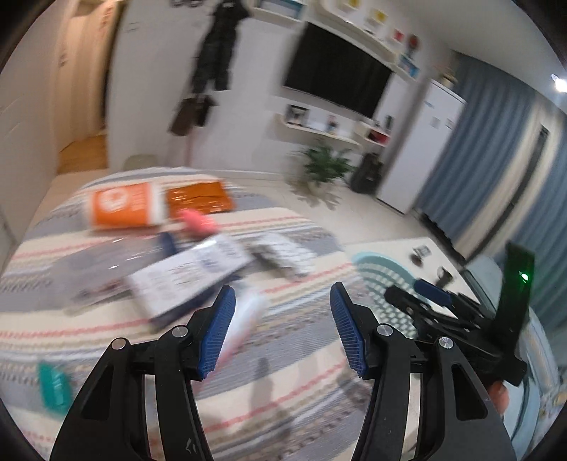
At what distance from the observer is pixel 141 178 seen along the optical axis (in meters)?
0.336

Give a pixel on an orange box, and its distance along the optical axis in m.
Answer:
[122, 207], 0.222 m

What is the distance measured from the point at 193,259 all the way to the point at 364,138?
2.197 m

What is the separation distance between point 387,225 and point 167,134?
223.4 centimetres

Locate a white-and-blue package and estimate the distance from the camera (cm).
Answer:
(193,273), 20.6 cm

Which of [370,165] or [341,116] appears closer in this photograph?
[341,116]

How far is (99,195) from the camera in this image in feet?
0.679

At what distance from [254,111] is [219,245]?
5.433 ft

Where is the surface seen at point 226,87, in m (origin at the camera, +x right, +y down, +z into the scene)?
(-0.341, -0.878, 1.059)

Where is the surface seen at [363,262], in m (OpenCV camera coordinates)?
(0.200, 0.069, 0.519)

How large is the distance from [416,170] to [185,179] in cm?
251.6

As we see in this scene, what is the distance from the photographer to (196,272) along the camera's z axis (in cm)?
20.9

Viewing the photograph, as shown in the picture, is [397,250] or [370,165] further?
[370,165]

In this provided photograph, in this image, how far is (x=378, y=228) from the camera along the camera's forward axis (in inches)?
79.09

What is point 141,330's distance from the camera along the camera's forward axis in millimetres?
170

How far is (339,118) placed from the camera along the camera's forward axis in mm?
1858

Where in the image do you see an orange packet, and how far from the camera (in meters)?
(198,199), 0.322 meters

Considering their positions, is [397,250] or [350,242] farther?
[350,242]

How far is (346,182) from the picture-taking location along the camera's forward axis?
2.492 metres

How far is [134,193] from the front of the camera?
0.238 m
